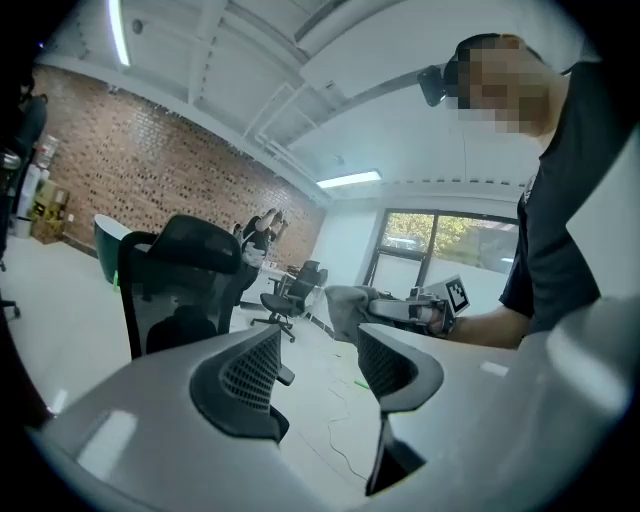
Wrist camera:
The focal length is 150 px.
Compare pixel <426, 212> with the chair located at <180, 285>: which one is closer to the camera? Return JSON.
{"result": "chair located at <180, 285>"}
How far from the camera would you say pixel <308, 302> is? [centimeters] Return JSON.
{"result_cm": 285.7}
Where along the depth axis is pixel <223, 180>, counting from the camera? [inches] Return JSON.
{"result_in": 80.9}
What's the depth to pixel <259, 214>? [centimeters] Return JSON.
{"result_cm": 259.1}
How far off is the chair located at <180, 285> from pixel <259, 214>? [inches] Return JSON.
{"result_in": 93.8}
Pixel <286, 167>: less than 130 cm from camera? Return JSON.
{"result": false}
